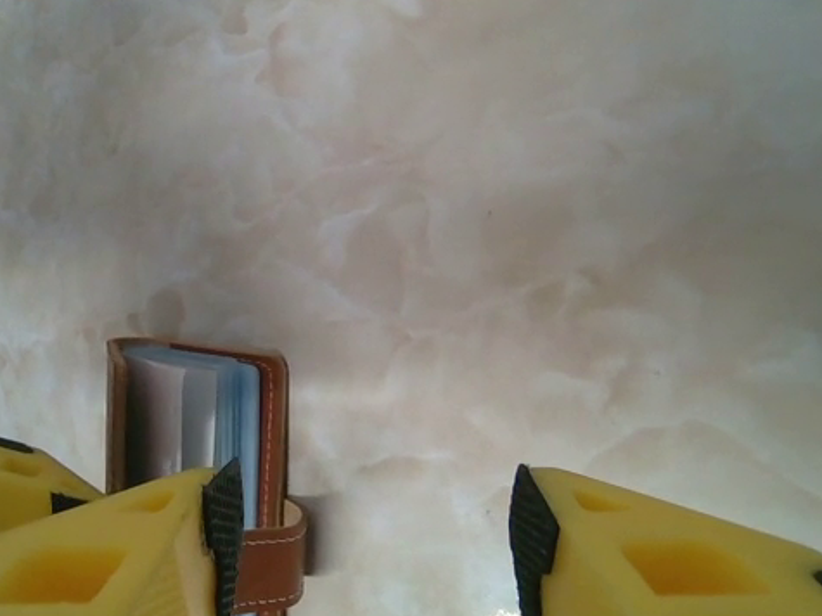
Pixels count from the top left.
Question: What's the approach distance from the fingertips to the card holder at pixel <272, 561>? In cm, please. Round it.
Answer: ~5 cm

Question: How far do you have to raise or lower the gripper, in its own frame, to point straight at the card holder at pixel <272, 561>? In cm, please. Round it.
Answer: 7 cm down

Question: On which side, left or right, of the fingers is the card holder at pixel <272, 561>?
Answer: left

